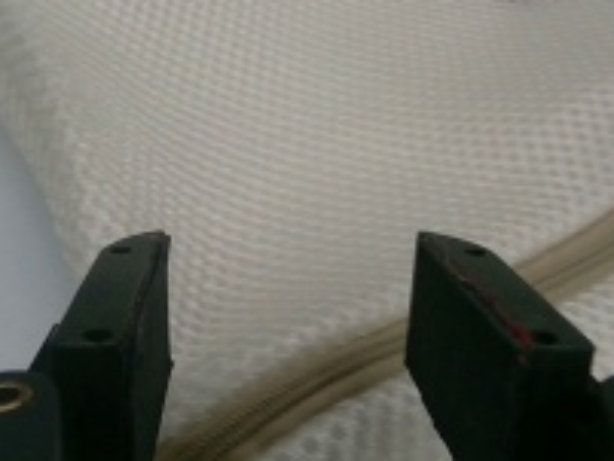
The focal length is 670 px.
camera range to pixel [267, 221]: 15.9 cm.
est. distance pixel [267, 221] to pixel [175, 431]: 6.9 cm.
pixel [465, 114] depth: 19.1 cm.
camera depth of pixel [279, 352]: 11.4 cm.
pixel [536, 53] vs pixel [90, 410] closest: Pixel [90, 410].
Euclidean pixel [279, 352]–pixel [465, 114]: 10.5 cm.
